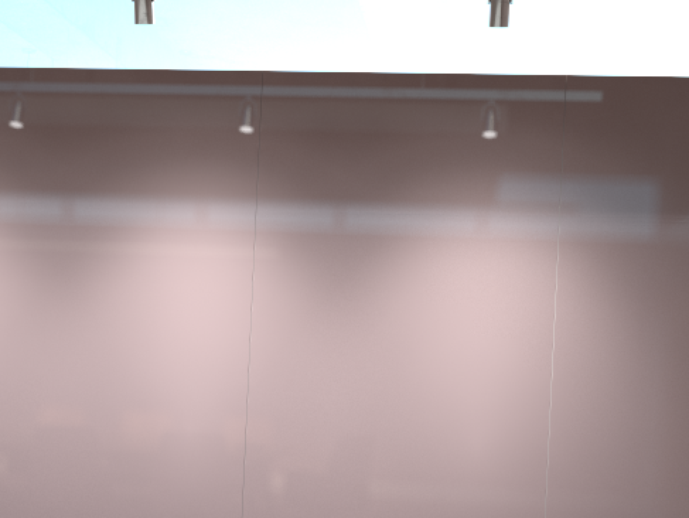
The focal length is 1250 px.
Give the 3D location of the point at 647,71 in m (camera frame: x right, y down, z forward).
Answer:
(1.59, -0.98, 6.78)

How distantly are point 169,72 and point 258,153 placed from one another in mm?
648

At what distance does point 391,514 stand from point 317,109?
2130 mm

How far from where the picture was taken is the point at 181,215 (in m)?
6.63

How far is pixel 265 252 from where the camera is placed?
657 cm

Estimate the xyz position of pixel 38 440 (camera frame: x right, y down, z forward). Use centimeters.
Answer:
(-164, 97, 661)

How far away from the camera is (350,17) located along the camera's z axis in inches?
274

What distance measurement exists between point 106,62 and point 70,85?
1.30ft

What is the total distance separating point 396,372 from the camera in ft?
21.2

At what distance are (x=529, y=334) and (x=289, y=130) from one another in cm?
163

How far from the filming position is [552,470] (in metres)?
6.34

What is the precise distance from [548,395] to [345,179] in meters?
1.52

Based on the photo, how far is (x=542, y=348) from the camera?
639 cm

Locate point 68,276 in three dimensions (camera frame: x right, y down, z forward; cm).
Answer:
(-148, 9, 667)

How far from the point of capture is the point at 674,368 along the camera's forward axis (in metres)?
6.32

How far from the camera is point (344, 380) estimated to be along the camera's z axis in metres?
6.48

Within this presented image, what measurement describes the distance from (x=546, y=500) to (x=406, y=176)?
1800 mm

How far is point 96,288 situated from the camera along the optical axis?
6645 millimetres
